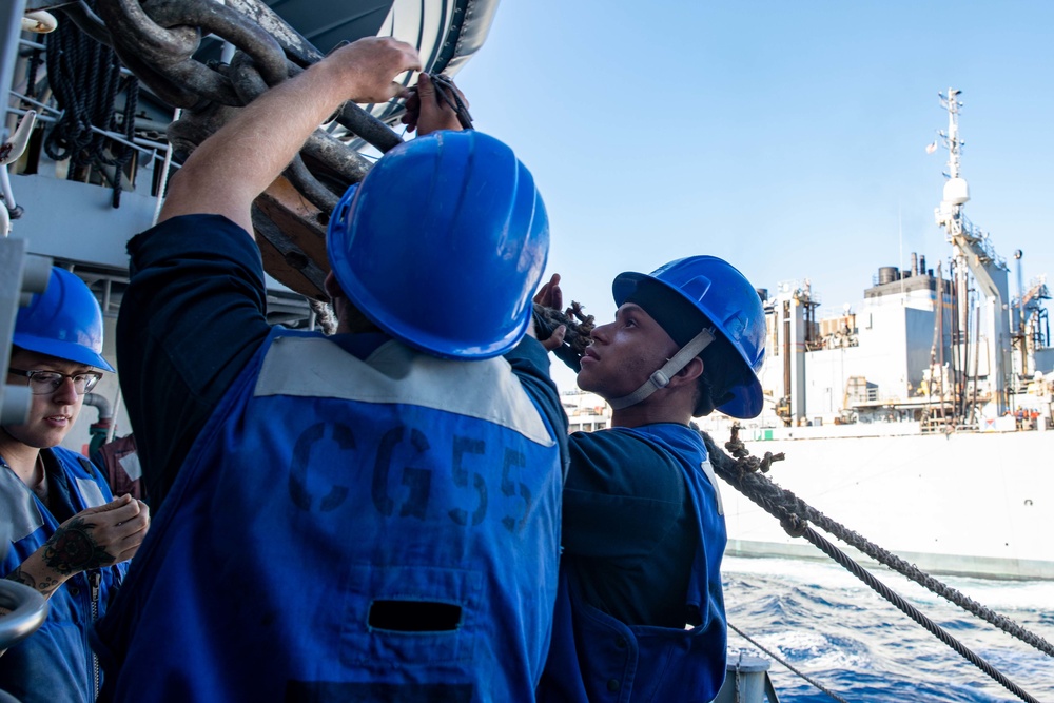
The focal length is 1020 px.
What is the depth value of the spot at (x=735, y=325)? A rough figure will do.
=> About 1.7 metres
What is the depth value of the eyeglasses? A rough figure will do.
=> About 1.6 metres
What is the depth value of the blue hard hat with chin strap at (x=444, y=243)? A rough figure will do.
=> About 1.0 metres
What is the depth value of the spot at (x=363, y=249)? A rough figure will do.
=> About 1.0 metres
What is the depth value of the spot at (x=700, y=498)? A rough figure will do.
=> About 1.4 metres
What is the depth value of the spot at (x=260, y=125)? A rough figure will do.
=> About 1.0 metres
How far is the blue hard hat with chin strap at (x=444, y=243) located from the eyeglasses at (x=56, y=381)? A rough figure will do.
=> About 0.9 metres
